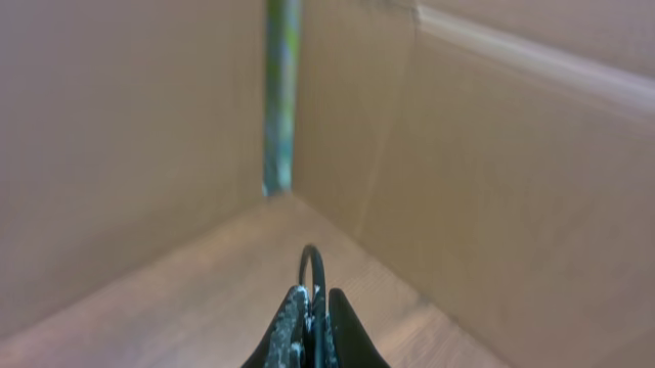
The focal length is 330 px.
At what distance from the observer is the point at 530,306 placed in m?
0.448

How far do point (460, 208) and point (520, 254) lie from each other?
9.4 cm

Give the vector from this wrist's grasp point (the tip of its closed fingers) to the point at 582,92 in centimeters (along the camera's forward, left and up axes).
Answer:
(22.2, -24.9, 12.2)

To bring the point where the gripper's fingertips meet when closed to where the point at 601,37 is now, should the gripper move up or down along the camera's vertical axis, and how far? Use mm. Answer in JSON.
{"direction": "up", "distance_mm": 164}

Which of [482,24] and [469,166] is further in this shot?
[469,166]

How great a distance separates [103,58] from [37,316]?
0.407 meters

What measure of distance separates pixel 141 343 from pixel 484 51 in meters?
0.616

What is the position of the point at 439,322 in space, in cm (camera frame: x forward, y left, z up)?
(56.6, -19.7, -24.0)

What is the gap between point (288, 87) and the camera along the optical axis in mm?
629

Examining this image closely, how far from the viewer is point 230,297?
1.875 ft

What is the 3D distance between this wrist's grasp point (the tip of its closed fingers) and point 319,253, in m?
0.572

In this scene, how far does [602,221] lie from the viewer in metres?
0.346

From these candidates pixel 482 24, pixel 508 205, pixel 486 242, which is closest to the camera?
pixel 482 24

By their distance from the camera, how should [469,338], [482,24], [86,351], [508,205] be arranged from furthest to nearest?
[469,338]
[86,351]
[508,205]
[482,24]

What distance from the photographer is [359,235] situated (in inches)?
26.19

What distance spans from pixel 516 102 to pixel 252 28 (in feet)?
1.280

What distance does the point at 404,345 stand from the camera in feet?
1.749

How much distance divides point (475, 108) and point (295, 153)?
400 mm

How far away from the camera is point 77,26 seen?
1.189 feet

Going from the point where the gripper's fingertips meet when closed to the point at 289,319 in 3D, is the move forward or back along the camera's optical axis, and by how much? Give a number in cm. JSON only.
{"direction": "back", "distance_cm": 2.2}

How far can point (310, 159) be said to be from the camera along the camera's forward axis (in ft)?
2.236

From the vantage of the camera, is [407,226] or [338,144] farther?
[338,144]

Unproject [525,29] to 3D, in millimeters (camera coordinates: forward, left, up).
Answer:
(331, -203, 155)

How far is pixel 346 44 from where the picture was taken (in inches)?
19.70

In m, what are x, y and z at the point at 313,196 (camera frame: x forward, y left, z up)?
(0.730, 0.024, -0.031)

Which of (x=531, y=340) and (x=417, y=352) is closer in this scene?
(x=531, y=340)

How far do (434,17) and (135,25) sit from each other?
36.1cm
